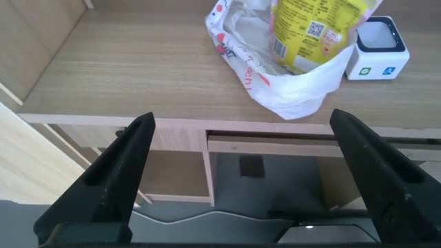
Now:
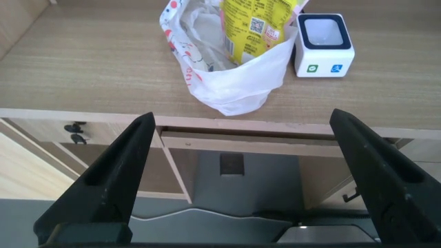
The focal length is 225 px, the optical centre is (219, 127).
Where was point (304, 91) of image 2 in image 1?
[356, 94]
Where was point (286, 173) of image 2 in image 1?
[306, 174]
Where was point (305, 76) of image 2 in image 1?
[357, 78]
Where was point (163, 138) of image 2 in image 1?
[209, 142]
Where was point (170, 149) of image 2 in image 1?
[211, 153]
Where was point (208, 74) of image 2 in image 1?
[278, 78]
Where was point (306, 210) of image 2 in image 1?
[328, 211]
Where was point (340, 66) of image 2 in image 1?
[393, 68]
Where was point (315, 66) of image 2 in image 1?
[368, 69]
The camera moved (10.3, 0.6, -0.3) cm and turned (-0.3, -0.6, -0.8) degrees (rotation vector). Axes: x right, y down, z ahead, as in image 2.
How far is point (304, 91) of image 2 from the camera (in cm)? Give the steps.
Match in image 1: (356, 94)
Lens distortion: small
Corrected for the turn = (356, 94) rotated by (0.3, 0.6, 0.8) degrees = (360, 95)
Disparity in x = 360 - 304 = 56 px
Pixels from centre = 360 - 219 = 141 px
Depth = (focal length * move right - pixels from centre * move ahead) / disparity = (225 * 10.3 - 141 * (-0.3)) / 56 = (2317.5 - (-42.3)) / 56 = 2359.8 / 56 = 42.1 cm
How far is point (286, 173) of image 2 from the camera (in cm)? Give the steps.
Match in image 1: (306, 174)
Lens distortion: small
Corrected for the turn = (306, 174) rotated by (0.3, 0.6, 0.8) degrees = (308, 174)
Disparity in x = 308 - 286 = 22 px
Pixels from centre = 308 - 219 = 89 px
Depth = (focal length * move right - pixels from centre * move ahead) / disparity = (225 * 10.3 - 89 * (-0.3)) / 22 = (2317.5 - (-26.7)) / 22 = 2344.2 / 22 = 106.6 cm
